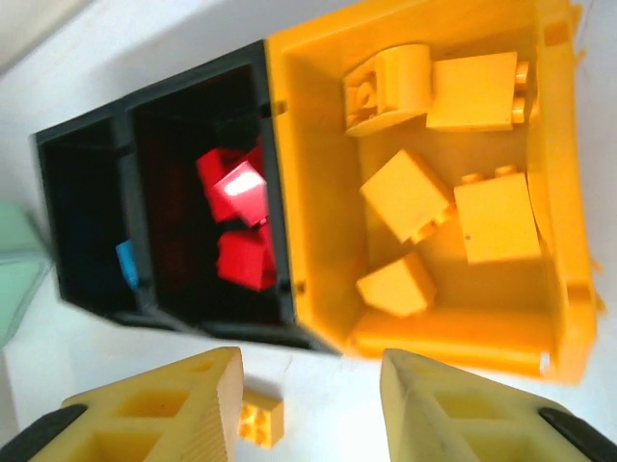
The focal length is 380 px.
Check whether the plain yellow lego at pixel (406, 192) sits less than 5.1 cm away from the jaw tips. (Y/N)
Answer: N
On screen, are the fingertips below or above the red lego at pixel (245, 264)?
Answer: below
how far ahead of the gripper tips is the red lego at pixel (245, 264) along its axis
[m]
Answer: around 0.15 m
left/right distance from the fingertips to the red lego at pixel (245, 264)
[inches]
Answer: 2 in to the left
